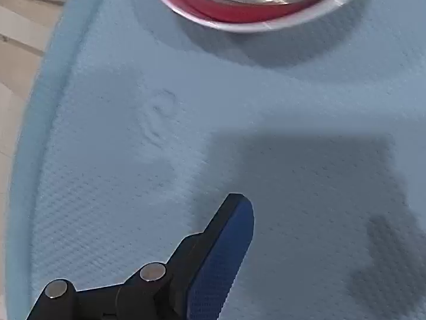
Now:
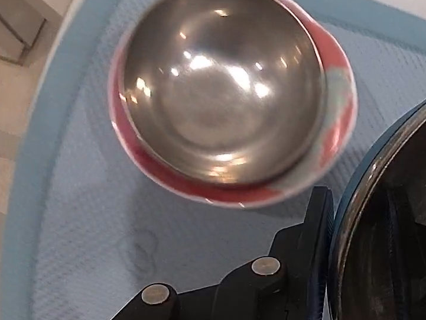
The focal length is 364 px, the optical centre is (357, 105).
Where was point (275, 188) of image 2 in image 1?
[302, 10]
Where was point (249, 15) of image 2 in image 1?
out of view
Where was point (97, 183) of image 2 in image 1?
[125, 44]
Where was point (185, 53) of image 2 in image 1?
out of view
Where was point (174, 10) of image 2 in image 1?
out of view
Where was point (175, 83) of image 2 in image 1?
out of view
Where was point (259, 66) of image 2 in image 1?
out of view
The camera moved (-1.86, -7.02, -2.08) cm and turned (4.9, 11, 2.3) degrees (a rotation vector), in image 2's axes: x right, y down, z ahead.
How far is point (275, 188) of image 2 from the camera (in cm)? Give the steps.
Same point in image 1: (302, 10)
Lens distortion: small
With the camera's turn undone = (302, 10) rotated by (-4.9, -11, -2.3) degrees = (226, 43)
Parallax in y = 43 - 188 = -145 px
Pixels from centre = 43 - 105 = -62 px
Depth = (focal length · move down - pixels from centre · move ahead) / parallax = (364 · (-7.02) - (-62) · (-2.08)) / (-145) = (-2555.28 - 128.96) / (-145) = -2684.24 / (-145) = 18.5 cm
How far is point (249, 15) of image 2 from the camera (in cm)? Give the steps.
Same point in image 1: out of view, so can't triangulate
Estimated depth ≈ 20.9 cm
